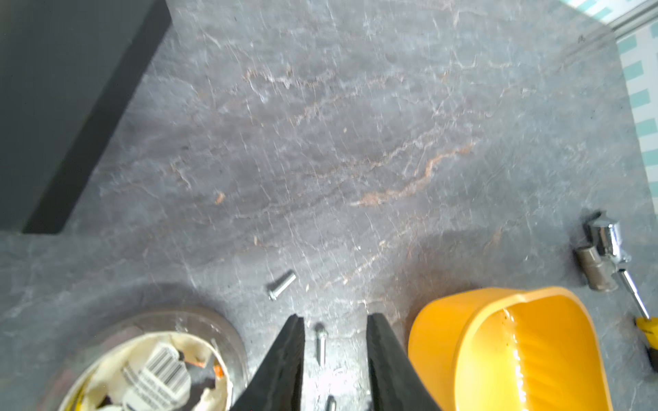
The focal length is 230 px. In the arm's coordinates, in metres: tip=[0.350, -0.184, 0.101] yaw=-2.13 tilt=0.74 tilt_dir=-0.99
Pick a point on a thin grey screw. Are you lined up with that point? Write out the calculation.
Thin grey screw: pixel (291, 277)
Going straight down, the gripper lands at: (289, 291)
Error right in the image ≈ 0.000 m
Error up in the image ≈ 0.011 m
Image right, in the arm's axes = (cos(yaw), sin(yaw)) = (cos(-2.13), sin(-2.13)) = (-0.531, -0.848)
Image up, in the arm's axes = (-sin(yaw), cos(yaw)) = (0.848, -0.531)
Move = error right * image right + error up * image up = 0.000 * (-0.531, -0.848) + 0.011 * (0.848, -0.531) = (0.009, -0.006) m
New position = tip + move = (0.350, -0.184) + (0.009, -0.006) = (0.359, -0.190) m
Distance to move = sqrt(0.009^2 + (-0.006)^2) = 0.011 m
Lined up (within 0.02 m)? 0.011 < 0.02, so yes
